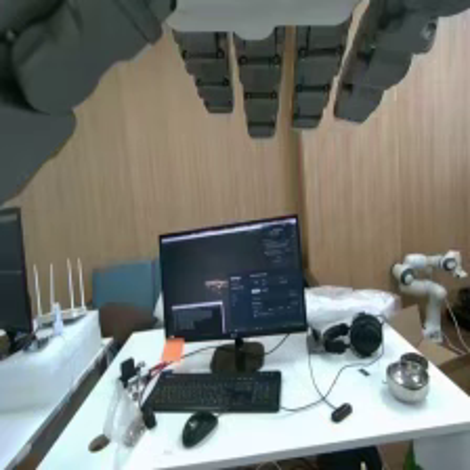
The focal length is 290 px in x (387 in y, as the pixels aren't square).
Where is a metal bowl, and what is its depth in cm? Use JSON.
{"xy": [408, 382], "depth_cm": 80.9}
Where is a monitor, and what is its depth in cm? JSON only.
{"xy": [238, 282], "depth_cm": 108.2}
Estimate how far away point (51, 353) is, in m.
1.037
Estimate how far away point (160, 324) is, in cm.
227.8
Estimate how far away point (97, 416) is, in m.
0.922
